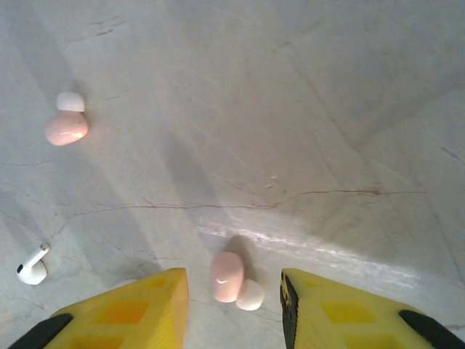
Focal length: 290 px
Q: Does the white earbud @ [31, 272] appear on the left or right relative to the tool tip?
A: Left
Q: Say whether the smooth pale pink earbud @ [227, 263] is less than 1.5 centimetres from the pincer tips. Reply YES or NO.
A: NO
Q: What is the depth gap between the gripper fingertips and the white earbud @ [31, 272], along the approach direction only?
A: 6.9 centimetres
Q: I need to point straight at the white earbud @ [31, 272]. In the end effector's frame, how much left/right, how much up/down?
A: 13.0 centimetres to the left, 6.5 centimetres down
